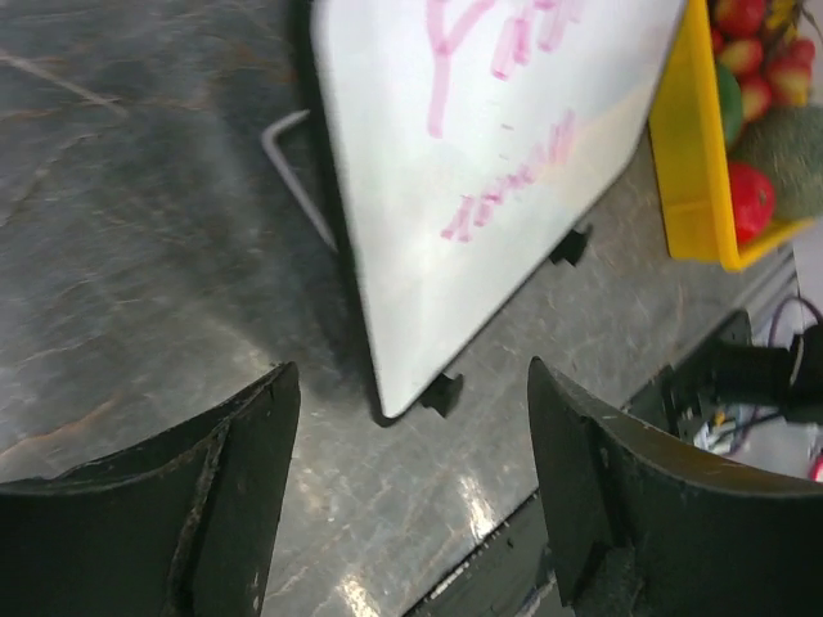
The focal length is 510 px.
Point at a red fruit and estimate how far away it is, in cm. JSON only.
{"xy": [752, 192], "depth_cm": 43.5}
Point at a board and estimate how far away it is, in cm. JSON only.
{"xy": [481, 118], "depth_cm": 17.4}
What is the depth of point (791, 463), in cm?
68.8
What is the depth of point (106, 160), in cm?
20.1
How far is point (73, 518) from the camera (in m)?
0.05
